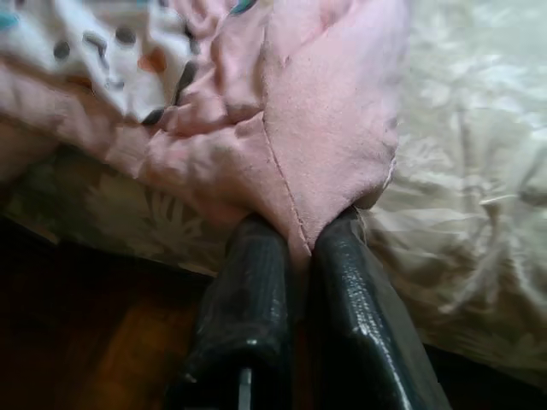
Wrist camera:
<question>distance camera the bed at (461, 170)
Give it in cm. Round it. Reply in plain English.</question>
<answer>From the viewpoint of this photo, the bed at (461, 170) is 31 centimetres away.</answer>
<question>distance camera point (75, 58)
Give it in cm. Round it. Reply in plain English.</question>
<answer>From the viewpoint of this photo, point (75, 58) is 22 centimetres away.</answer>
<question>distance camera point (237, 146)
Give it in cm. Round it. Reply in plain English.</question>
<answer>From the viewpoint of this photo, point (237, 146) is 9 centimetres away.</answer>
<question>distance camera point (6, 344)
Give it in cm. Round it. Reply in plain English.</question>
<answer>From the viewpoint of this photo, point (6, 344) is 85 centimetres away.</answer>
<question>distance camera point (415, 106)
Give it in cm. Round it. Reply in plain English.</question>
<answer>From the viewpoint of this photo, point (415, 106) is 32 centimetres away.</answer>
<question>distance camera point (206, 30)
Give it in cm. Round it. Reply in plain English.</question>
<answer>From the viewpoint of this photo, point (206, 30) is 23 centimetres away.</answer>
